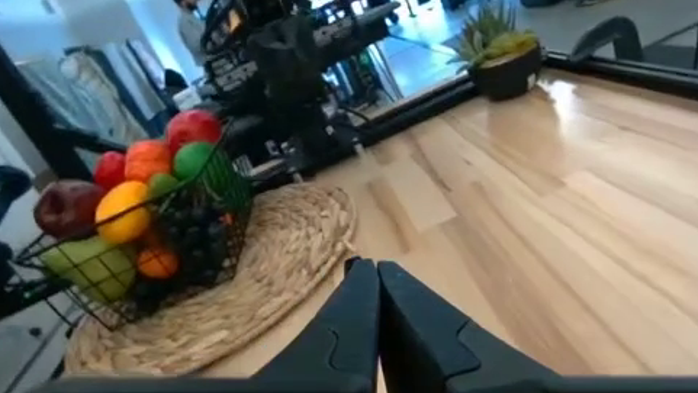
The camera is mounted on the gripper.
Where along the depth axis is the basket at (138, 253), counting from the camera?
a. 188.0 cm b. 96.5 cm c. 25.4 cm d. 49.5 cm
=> d
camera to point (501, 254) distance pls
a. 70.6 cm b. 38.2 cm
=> b
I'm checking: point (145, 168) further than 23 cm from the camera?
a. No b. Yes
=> b
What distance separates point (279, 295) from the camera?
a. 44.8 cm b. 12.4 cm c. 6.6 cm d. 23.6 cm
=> a
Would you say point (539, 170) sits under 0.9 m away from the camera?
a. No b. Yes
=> b
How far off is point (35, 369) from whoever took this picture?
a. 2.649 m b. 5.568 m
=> a
